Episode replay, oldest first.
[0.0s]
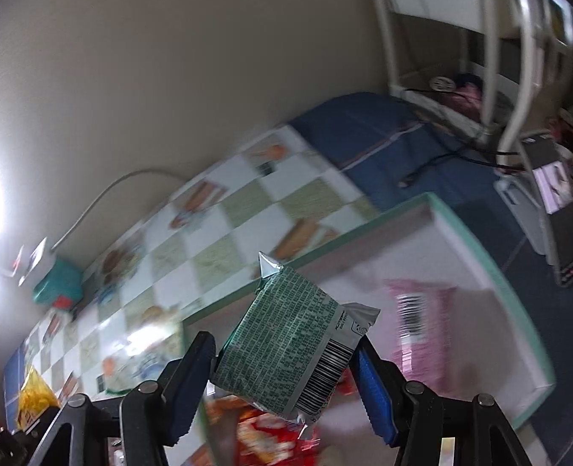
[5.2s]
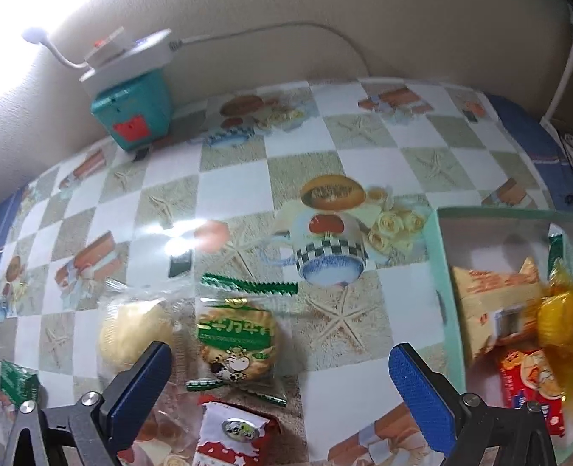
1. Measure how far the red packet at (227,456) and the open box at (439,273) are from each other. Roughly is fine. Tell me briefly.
Approximately 7in.
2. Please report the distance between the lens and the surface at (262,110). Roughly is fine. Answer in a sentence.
The depth is 11in.
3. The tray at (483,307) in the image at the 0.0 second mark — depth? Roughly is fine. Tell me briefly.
7in or so.
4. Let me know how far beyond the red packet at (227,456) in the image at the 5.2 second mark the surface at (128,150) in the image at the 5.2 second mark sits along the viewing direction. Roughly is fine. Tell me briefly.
7in, approximately.
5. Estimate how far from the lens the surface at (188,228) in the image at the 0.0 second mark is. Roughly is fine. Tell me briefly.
Maybe 14in.
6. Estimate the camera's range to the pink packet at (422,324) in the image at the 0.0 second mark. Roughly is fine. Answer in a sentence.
Its depth is about 7in.
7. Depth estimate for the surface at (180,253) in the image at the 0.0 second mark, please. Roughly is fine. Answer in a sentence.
The camera is 13in from the surface at (180,253) in the image at the 0.0 second mark.
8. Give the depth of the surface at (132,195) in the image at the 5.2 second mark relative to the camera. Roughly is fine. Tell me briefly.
Approximately 10in.
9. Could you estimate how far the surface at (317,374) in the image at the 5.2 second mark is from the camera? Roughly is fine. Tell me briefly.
Roughly 6in.
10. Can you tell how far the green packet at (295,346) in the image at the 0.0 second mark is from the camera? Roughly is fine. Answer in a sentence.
I'd say 4in.
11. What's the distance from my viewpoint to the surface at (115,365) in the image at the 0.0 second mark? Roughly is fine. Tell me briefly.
Estimated at 10in.
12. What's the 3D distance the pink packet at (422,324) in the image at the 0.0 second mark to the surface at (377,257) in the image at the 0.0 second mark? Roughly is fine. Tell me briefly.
Estimated: 4in.
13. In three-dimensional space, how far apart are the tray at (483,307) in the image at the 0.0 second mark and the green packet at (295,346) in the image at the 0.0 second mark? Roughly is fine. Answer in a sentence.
My estimate is 8in.
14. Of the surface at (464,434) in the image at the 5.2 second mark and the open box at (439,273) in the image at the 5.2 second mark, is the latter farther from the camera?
yes
